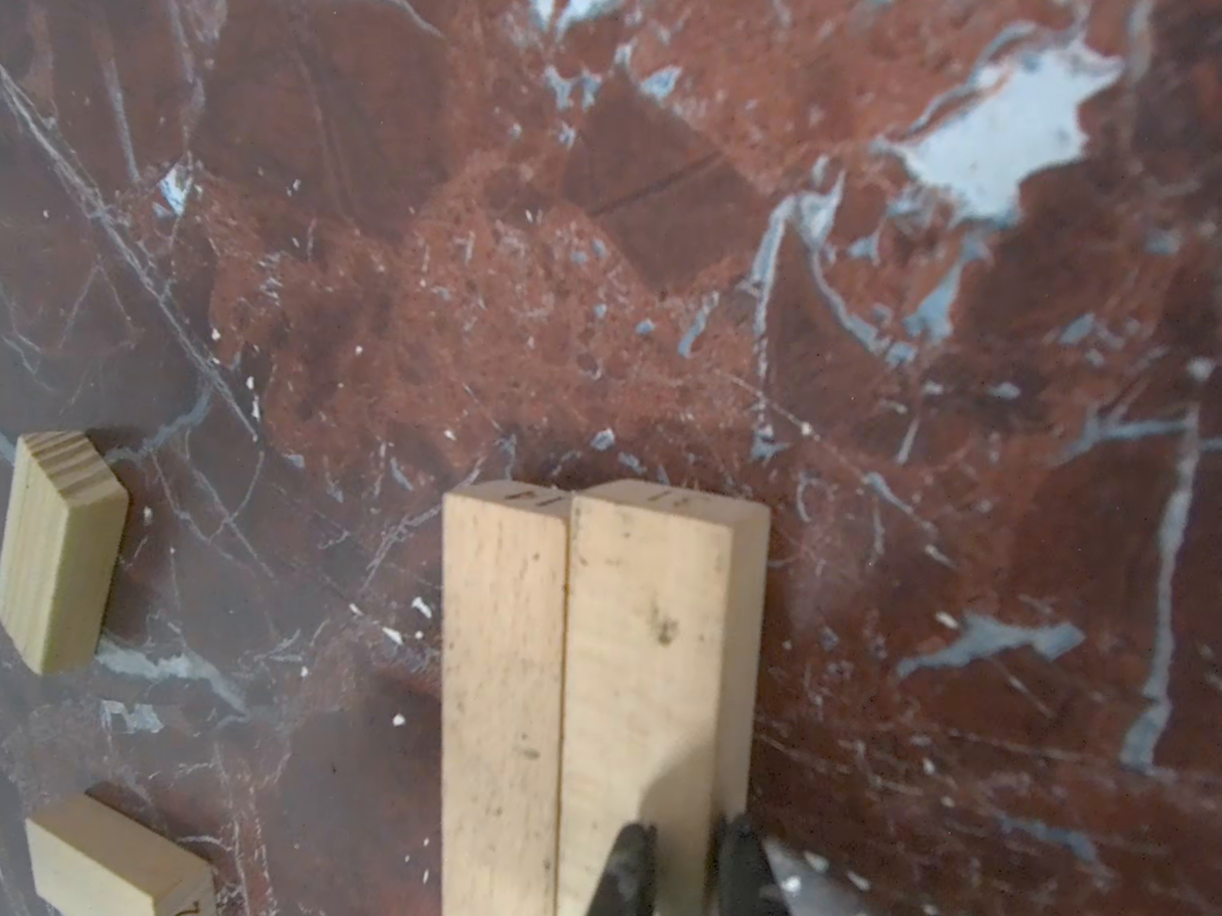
Question: Guess how far the grooved pale block at (69, 498) is from the lens. In centimeters, please.
Answer: 17 centimetres

Question: Set the gripper width for the grooved pale block at (69, 498): how wide is it, in centimeters?
Answer: 3 centimetres

Question: Length of the grooved pale block at (69, 498) (longest side), in centimeters?
Answer: 7 centimetres

